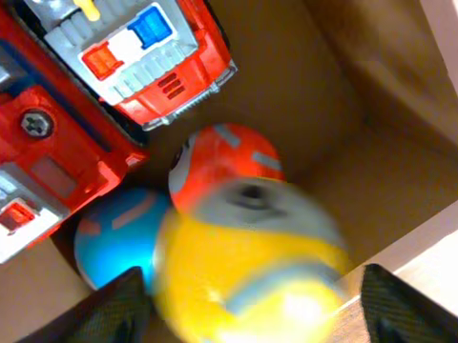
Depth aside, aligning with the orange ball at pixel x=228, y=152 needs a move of 1.2 centimeters to the left and 2.0 centimeters up.
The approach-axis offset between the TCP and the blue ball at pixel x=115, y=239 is 4.4 centimeters.
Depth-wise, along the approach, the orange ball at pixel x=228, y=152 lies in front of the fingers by 5.6 centimeters.
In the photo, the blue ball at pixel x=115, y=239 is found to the left of the gripper.
